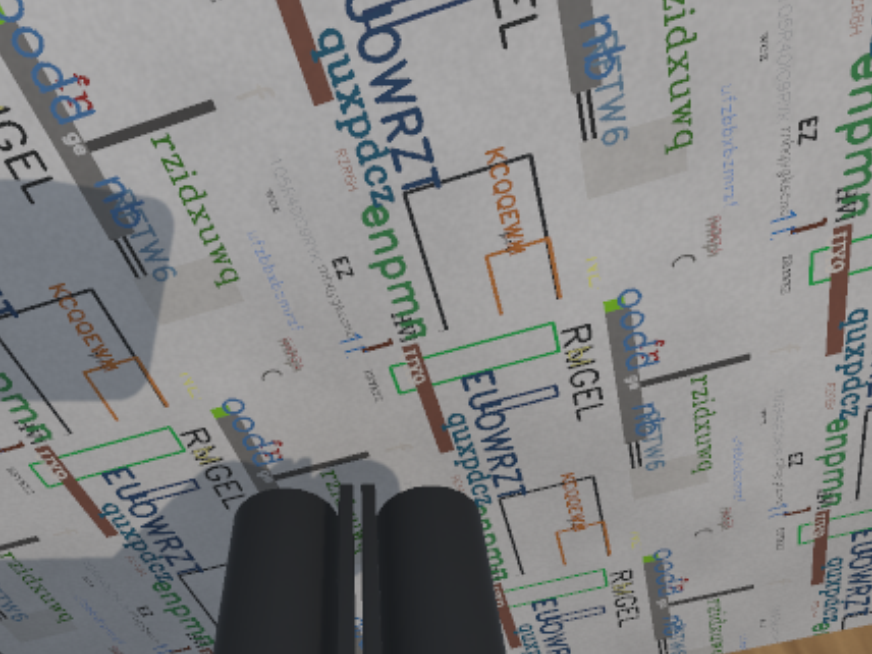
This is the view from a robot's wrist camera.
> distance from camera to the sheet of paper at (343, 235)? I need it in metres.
around 0.091 m
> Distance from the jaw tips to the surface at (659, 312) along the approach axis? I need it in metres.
around 0.016 m
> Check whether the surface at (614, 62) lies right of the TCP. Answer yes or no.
yes
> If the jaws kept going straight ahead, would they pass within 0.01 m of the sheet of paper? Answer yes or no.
no
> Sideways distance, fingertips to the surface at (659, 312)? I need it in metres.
right: 0.039 m
